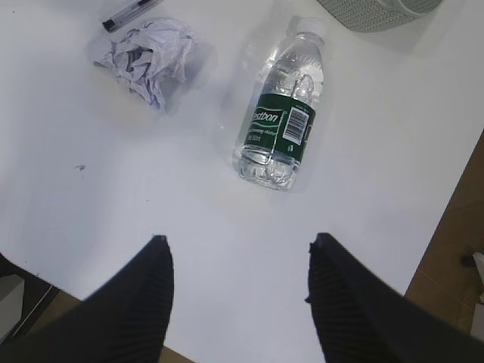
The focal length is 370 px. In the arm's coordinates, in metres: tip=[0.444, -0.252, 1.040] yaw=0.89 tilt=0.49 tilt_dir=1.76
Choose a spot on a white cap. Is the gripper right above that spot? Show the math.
White cap: at (313, 26)
Where the gripper would land: (150, 179)
Gap right in the picture ~ 0.163 m
Gap up in the picture ~ 0.154 m
Picture right, in the arm's axes = (cos(yaw), sin(yaw)) = (cos(0.89), sin(0.89)) = (0.629, 0.777)
Picture up, in the arm's axes = (-sin(yaw), cos(yaw)) = (-0.777, 0.629)
Move = gap right * picture right + gap up * picture up = 0.163 * (0.629, 0.777) + 0.154 * (-0.777, 0.629) = (-0.017, 0.224) m
Target = tip + move = (0.444, -0.252) + (-0.017, 0.224) = (0.427, -0.028) m
Length of the move = sqrt((-0.017)**2 + 0.224**2) = 0.225 m
Lined up (within 0.02 m)? 0.225 >= 0.02, so no
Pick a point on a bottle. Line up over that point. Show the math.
Bottle: at (271, 153)
Where the gripper would land: (150, 179)
Gap right in the picture ~ 0.104 m
Gap up in the picture ~ 0.026 m
Picture right, in the arm's axes = (cos(yaw), sin(yaw)) = (cos(0.89), sin(0.89)) = (0.629, 0.777)
Picture up, in the arm's axes = (-sin(yaw), cos(yaw)) = (-0.777, 0.629)
Move = gap right * picture right + gap up * picture up = 0.104 * (0.629, 0.777) + 0.026 * (-0.777, 0.629) = (0.045, 0.097) m
Target = tip + move = (0.444, -0.252) + (0.045, 0.097) = (0.489, -0.155) m
Length of the move = sqrt(0.045**2 + 0.097**2) = 0.107 m
Already lined up (within 0.02 m)? 0.107 >= 0.02, so no
